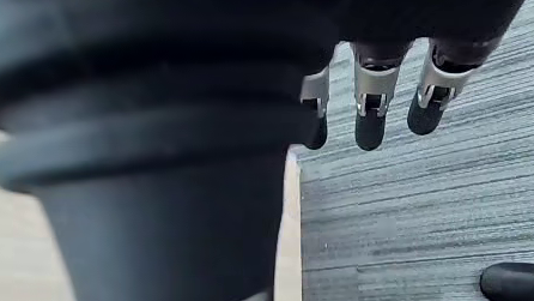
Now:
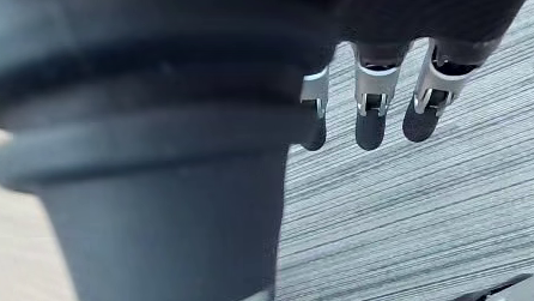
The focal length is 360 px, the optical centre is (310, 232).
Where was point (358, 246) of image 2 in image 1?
[425, 205]
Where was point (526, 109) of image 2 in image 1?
out of view
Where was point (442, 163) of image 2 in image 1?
out of view
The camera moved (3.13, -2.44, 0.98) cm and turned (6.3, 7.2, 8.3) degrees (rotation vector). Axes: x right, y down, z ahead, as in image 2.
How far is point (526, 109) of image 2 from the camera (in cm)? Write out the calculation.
In image 1: out of view, so can't triangulate
Estimated depth ≈ 57.8 cm
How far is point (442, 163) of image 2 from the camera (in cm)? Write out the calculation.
In image 1: out of view, so can't triangulate
Estimated depth ≈ 61.2 cm
